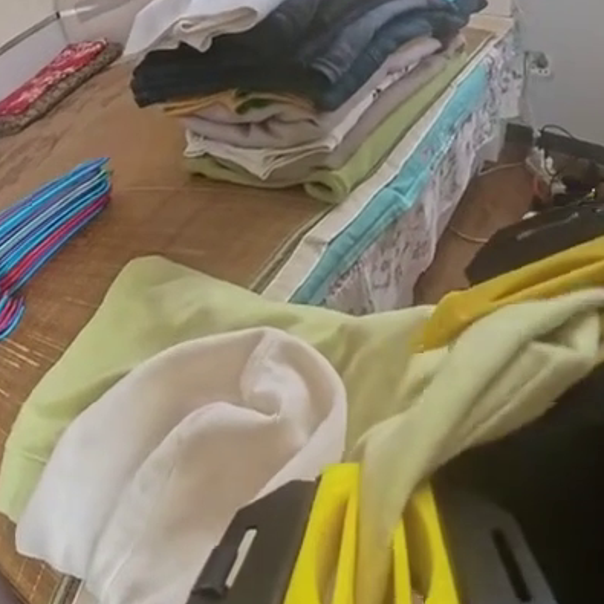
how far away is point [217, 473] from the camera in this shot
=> 28.0cm
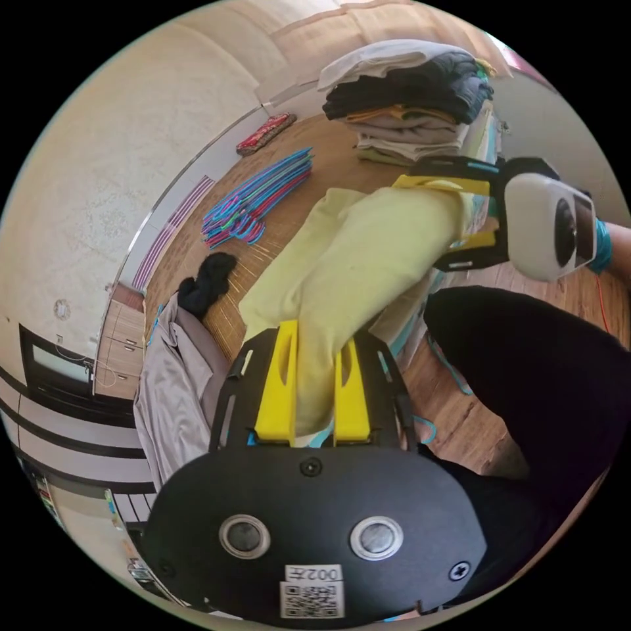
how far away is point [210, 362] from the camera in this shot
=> 35.7cm
